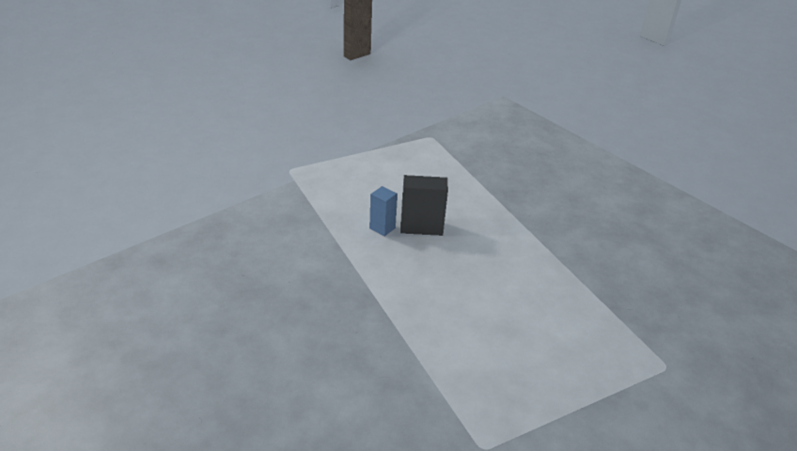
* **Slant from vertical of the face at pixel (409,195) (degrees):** 0
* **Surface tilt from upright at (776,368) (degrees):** 90
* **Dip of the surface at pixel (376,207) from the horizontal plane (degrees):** 90
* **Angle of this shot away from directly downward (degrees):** 52
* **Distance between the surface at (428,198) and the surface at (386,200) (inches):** 2
